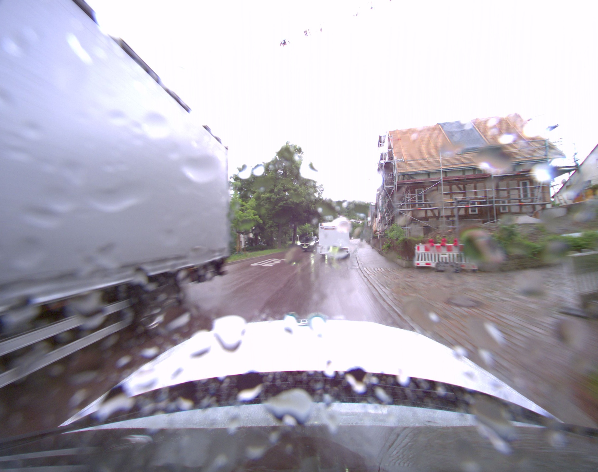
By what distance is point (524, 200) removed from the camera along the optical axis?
15849 millimetres

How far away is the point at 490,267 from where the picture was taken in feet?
27.0

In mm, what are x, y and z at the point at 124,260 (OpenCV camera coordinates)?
(-2134, 308, 2680)

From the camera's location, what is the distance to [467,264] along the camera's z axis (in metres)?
8.57

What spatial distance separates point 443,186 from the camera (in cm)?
1720

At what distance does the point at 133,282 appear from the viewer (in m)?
3.04

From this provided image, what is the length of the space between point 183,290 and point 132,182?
7.18 ft

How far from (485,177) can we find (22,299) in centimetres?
2122

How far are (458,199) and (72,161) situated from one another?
66.7 ft

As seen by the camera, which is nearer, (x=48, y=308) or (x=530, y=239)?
(x=48, y=308)

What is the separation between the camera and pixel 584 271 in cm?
436

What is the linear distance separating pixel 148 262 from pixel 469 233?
12.1 m

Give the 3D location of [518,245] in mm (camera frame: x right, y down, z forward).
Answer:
(8600, 426, 8923)

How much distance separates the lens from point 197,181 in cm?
462

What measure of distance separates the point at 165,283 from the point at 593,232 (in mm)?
7643

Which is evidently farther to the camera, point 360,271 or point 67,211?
point 360,271

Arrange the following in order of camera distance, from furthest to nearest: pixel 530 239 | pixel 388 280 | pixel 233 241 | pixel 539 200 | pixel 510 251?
1. pixel 539 200
2. pixel 530 239
3. pixel 510 251
4. pixel 388 280
5. pixel 233 241

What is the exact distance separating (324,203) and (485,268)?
2523 centimetres

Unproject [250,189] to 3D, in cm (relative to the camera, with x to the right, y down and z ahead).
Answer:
(-678, -573, 2882)

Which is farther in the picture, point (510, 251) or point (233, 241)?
point (510, 251)

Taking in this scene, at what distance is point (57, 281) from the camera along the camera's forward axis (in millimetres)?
2129

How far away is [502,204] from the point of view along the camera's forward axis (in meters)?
15.4

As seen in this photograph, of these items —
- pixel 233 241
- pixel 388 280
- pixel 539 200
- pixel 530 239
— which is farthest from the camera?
pixel 539 200
